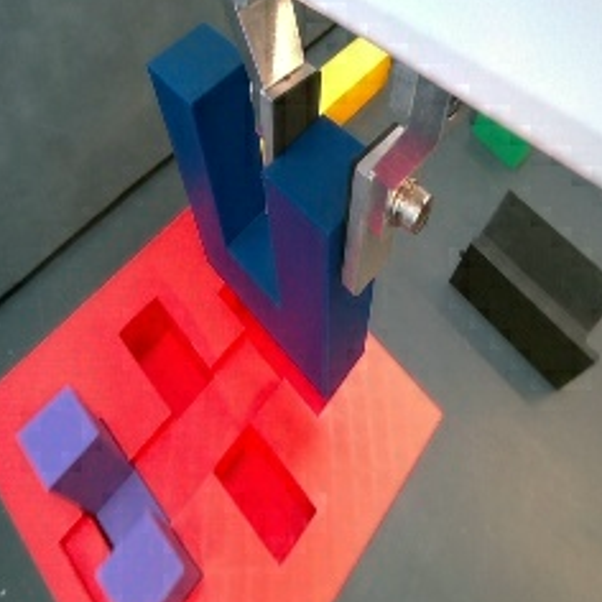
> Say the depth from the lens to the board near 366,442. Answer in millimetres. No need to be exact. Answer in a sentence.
From the lens, the board near 366,442 is about 269 millimetres away.
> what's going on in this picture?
a metal gripper is holding a blue u-shaped block over a red board with slots, with a purple piece on the board and black, yellow and green blocks on the grey surface around it.
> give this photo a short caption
robot gripper holding a blue block
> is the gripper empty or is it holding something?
holding something
